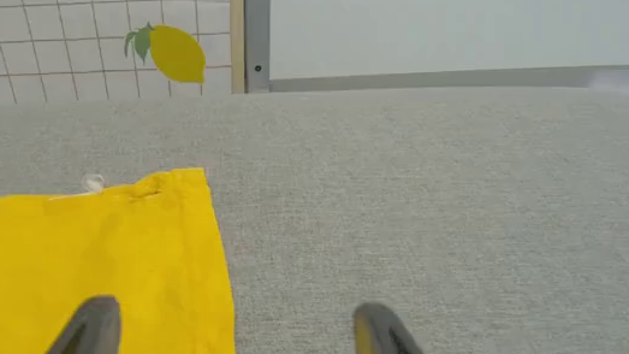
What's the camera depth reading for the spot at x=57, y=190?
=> 302 mm
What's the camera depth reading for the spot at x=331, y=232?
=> 288 mm
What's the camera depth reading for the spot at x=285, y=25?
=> 1087 mm
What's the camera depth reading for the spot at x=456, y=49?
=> 1166 mm
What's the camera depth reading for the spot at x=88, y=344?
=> 88 mm
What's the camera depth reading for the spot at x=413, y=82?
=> 1180 mm
